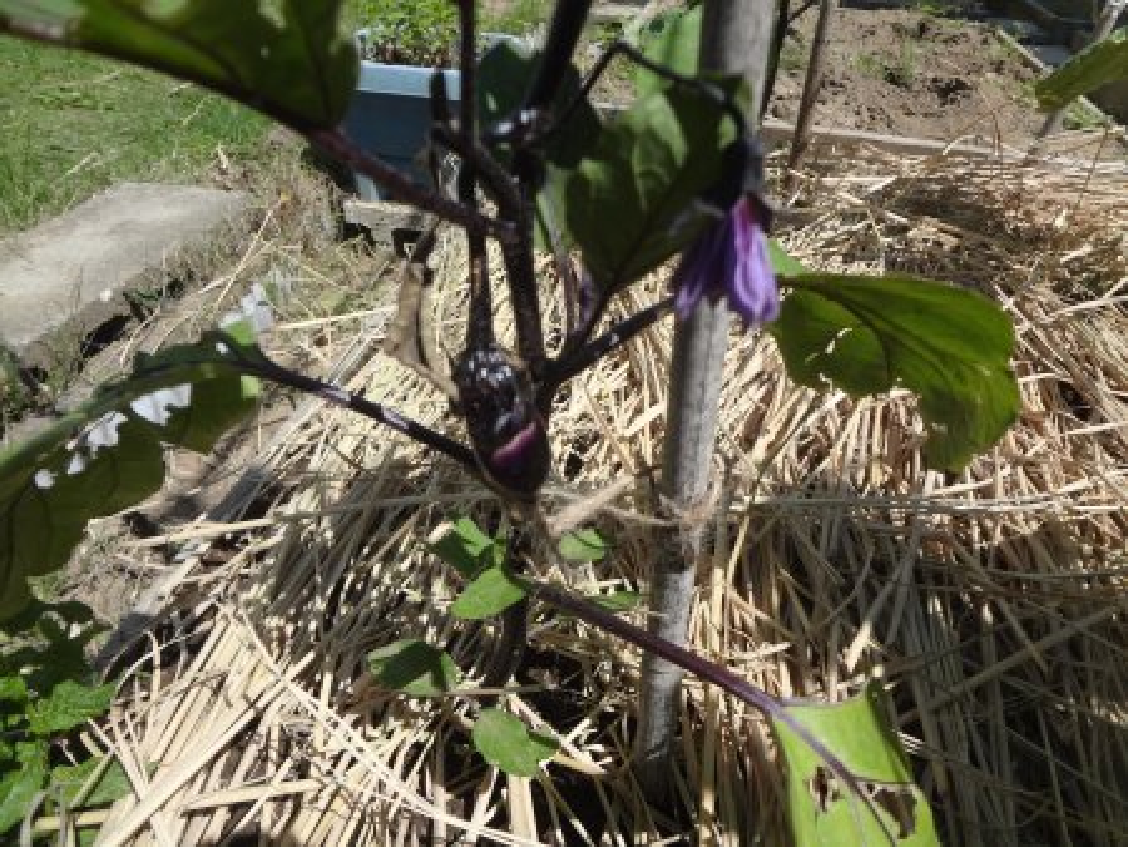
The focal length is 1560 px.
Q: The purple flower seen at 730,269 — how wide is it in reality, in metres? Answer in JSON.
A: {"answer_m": 0.034}
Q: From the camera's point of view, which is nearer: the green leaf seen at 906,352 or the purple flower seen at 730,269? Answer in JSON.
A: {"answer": "purple flower"}
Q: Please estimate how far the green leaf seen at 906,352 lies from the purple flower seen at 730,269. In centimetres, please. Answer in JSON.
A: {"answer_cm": 22.6}
